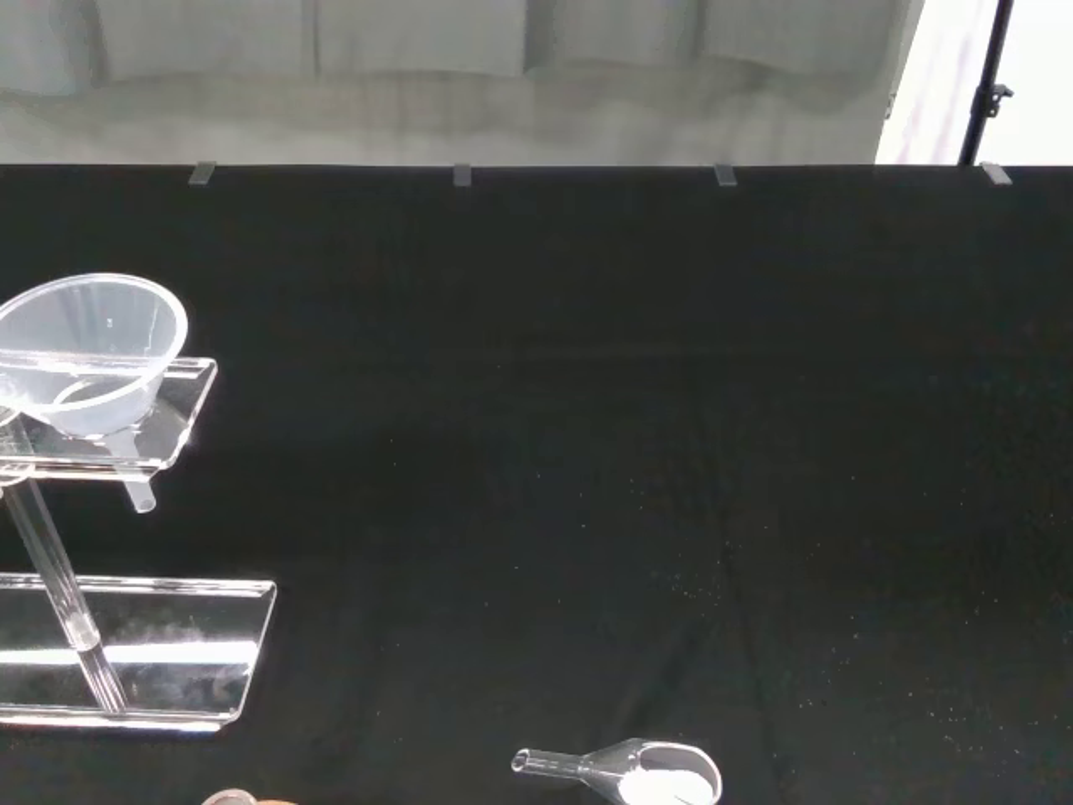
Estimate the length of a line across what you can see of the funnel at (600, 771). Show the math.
True size: about 10.4 cm
Edge pixels: (515, 771), (718, 771)
Size in the image = 718 - 515 = 203 px
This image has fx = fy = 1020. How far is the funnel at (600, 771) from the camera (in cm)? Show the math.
Depth = focal length * true size / size in the image = 1020 * 10.4 / 203 = 52.3 cm
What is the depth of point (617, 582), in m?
0.64
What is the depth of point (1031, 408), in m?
0.78
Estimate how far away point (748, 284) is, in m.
0.90
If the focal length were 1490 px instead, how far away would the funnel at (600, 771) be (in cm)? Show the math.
Depth = focal length * true size / size in the image = 1490 * 10.4 / 203 = 76.3 cm
